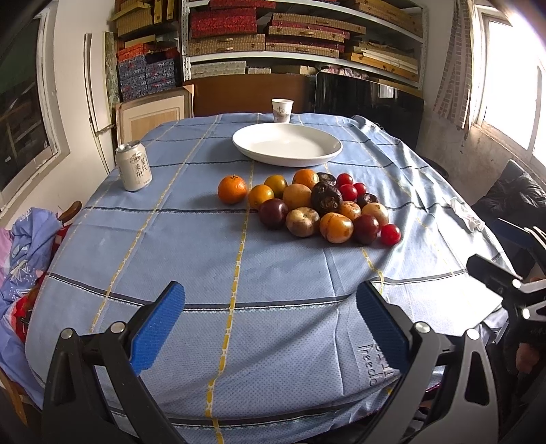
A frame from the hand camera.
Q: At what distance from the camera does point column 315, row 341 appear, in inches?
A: About 6.0 in.
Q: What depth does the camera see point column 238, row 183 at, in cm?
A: About 31.3 cm from the camera.
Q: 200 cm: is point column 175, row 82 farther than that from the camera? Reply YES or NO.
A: NO.
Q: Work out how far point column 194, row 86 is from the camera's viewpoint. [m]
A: Estimated at 1.185 m.
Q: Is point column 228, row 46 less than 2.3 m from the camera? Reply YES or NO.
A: YES.
